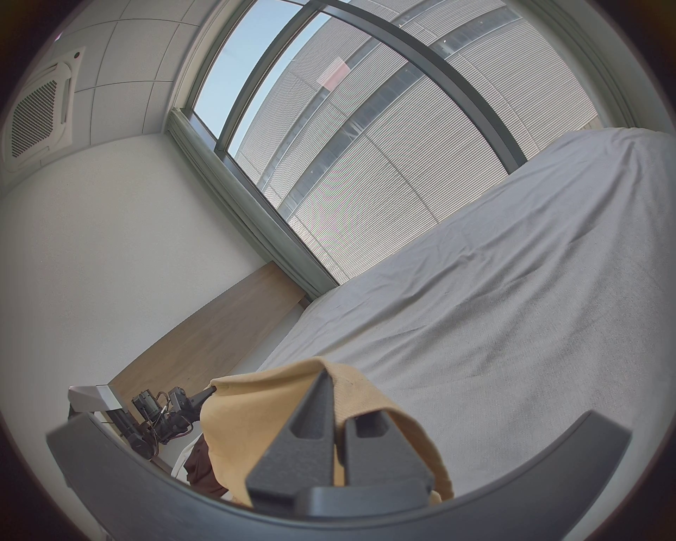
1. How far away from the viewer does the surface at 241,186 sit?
123.5 centimetres
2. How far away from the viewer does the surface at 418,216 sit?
100.5 centimetres
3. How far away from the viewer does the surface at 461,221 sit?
63.3 centimetres
